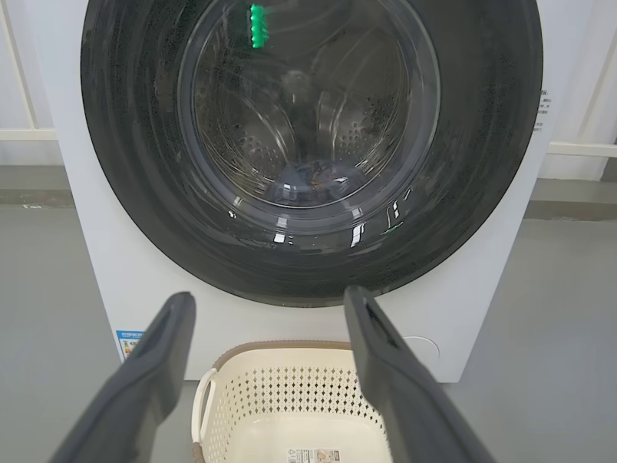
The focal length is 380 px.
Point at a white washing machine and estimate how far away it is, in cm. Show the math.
Position in the image: (303, 107)
Edges: (67, 173), (536, 173)
Size in pixels = 536 - 67 = 469 px
Physical size ≈ 56.5 cm
Depth = focal length * physical size / size in pixels = 380 * 56.5 / 469 = 45.8 cm
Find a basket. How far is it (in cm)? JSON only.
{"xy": [290, 439], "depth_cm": 56.4}
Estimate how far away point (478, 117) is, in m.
0.381
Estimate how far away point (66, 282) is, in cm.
90.0
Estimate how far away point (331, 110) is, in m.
0.442
